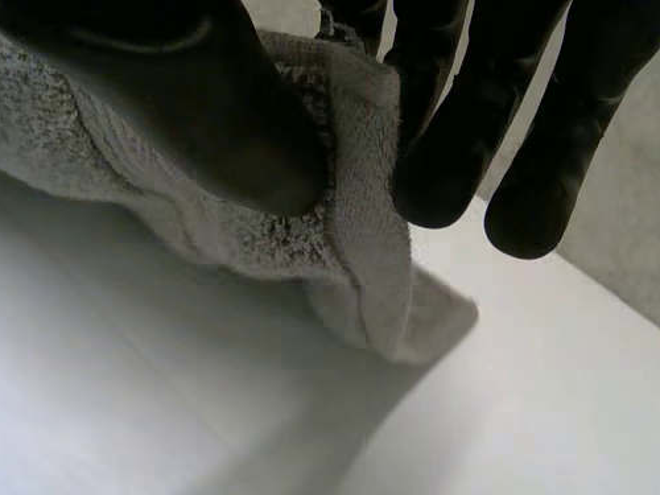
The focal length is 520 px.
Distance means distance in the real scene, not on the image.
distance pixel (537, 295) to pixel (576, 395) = 5 inches.
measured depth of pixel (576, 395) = 17 inches.
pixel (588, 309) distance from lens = 23 inches.
